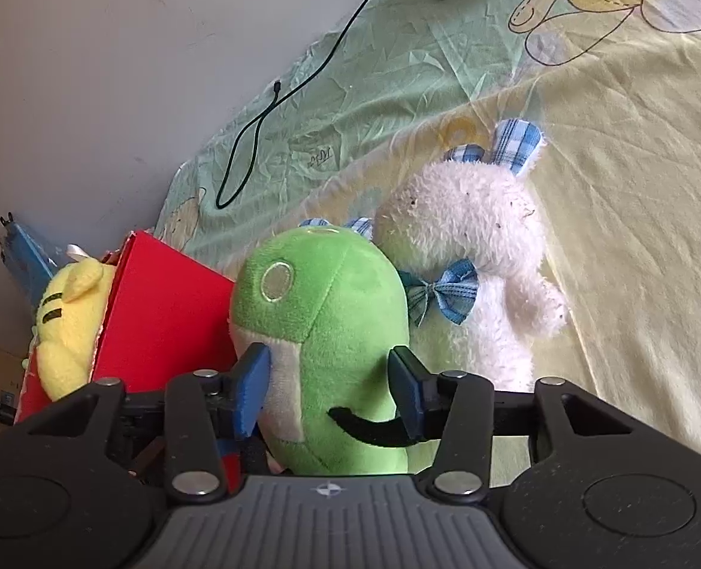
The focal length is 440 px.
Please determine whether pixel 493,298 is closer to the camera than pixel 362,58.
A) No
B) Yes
B
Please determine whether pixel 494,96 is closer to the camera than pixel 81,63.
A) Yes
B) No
A
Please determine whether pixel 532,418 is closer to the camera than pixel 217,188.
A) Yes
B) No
A
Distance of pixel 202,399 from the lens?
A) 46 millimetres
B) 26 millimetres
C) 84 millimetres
C
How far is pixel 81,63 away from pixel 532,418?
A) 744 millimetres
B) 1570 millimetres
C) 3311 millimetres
A
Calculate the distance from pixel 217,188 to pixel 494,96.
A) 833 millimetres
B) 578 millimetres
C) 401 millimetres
C
